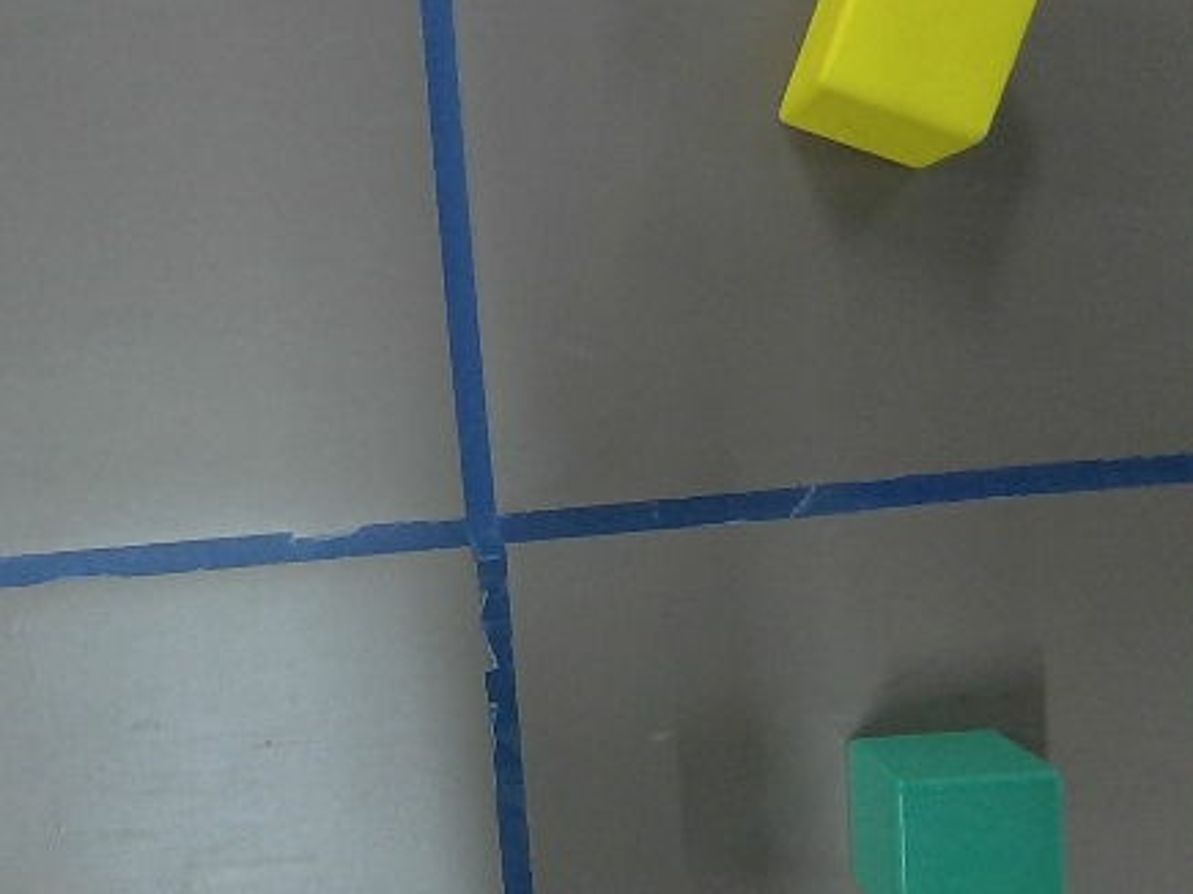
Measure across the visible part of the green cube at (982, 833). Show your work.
Physical span ≈ 6.4 cm
Edges: (852, 840), (1065, 829)
Span in the image = sqrt((1065 - 852)^2 + (840 - 829)^2) = 213 px
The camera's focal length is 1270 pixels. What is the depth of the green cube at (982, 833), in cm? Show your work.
Depth = focal length * physical span / span in the image = 1270 * 6.4 / 213 = 38.2 cm
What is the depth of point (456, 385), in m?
0.406
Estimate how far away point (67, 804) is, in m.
0.424
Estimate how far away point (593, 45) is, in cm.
39.3
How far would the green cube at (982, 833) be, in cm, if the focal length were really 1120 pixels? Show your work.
Depth = focal length * physical span / span in the image = 1120 * 6.4 / 213 = 33.7 cm
